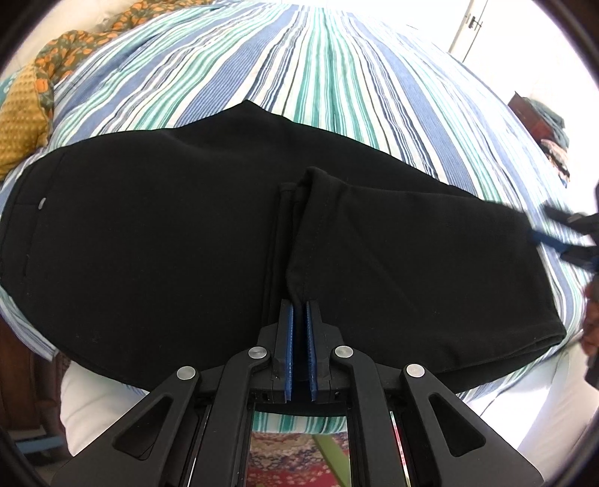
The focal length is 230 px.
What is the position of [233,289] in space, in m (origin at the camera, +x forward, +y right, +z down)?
(0.108, -0.032, 0.020)

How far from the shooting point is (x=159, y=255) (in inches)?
4.10

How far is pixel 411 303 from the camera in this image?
11.7cm

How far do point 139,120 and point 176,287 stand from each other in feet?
0.67

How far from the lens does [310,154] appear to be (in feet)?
0.50

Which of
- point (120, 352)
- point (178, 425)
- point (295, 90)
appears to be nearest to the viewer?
point (178, 425)

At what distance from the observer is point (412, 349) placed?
10.5 cm

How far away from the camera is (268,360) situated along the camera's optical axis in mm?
67

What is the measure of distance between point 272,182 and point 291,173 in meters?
0.02

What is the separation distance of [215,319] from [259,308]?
2.2cm

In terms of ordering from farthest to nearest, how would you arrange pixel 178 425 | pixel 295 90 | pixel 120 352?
1. pixel 295 90
2. pixel 120 352
3. pixel 178 425

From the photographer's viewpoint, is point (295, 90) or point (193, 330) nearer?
point (193, 330)

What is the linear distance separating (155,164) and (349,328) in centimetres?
14.7

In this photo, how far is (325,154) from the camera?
158 mm

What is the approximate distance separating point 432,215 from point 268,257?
118mm

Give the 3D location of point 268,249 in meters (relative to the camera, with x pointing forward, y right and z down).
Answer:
(0.118, -0.016, 0.000)

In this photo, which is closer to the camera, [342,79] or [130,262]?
[130,262]

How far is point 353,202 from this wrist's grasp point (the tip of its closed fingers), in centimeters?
7.1

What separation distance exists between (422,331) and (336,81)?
30.3cm

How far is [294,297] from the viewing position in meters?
0.10

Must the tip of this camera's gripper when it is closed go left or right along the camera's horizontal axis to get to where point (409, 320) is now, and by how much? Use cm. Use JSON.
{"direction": "right", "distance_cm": 6.1}

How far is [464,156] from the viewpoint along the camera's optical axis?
0.704 ft

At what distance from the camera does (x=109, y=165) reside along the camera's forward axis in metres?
0.11

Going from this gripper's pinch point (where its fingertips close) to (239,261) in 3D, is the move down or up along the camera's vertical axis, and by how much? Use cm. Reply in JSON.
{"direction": "up", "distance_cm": 2.8}

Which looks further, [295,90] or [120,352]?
[295,90]

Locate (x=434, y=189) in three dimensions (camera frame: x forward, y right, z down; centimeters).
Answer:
(16.1, 11.1, -4.9)

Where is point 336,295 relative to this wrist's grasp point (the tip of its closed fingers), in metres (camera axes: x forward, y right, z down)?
(-0.018, 0.019, -0.012)
